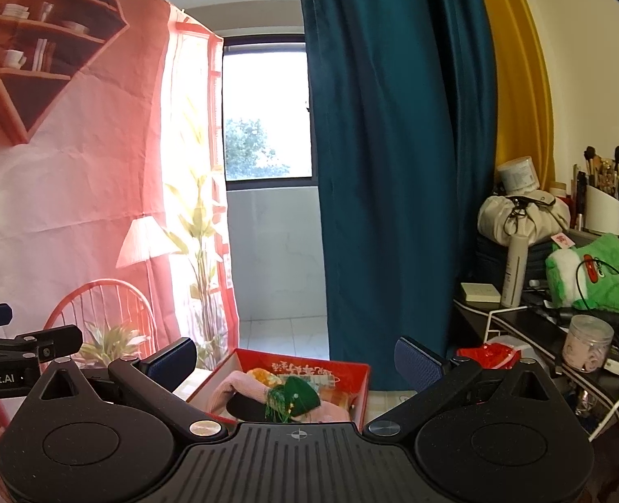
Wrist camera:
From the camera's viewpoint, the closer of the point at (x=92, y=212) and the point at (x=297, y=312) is the point at (x=92, y=212).
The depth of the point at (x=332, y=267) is 66.9 cm.
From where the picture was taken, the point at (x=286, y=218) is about 220.3 cm away.
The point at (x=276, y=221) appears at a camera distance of 220.3 cm.
